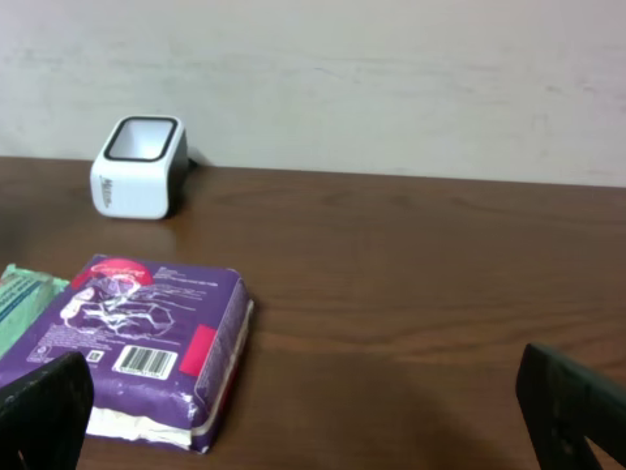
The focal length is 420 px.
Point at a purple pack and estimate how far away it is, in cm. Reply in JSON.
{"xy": [151, 317], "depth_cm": 26.2}
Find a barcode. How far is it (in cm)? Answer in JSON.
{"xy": [142, 360], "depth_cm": 23.5}
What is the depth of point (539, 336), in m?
0.330
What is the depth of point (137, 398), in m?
0.224
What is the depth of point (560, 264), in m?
0.412
